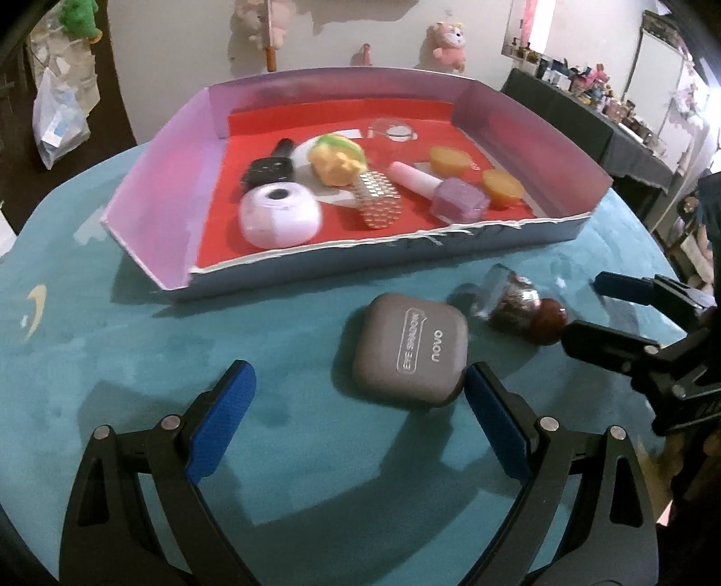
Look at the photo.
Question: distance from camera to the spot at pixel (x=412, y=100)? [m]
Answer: 0.259

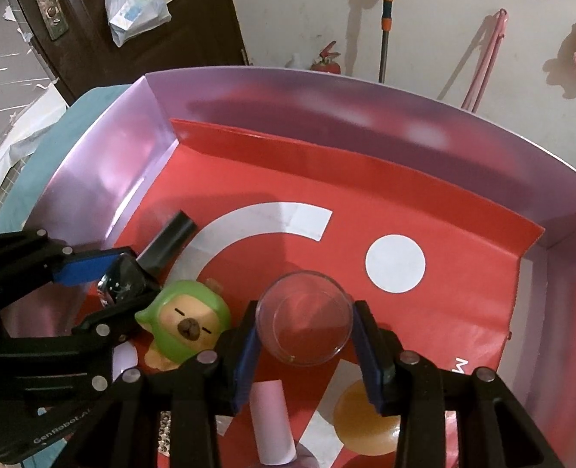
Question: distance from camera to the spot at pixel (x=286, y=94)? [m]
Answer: 0.126

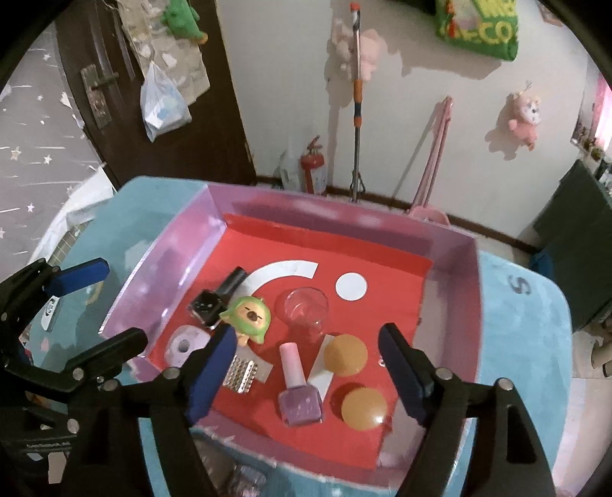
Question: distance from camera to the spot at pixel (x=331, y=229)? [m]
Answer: 0.251

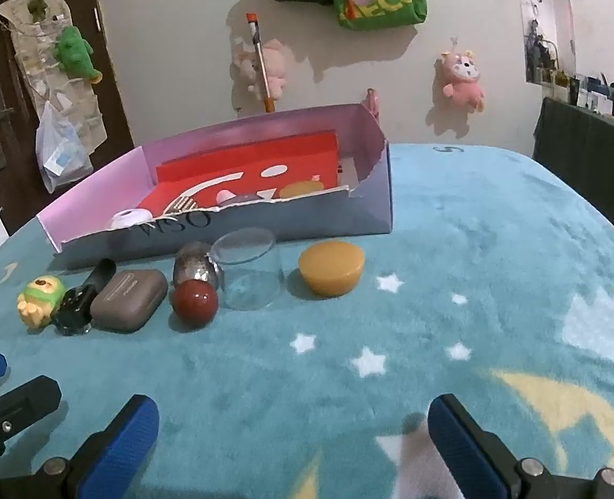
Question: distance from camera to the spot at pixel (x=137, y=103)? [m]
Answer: 1.248

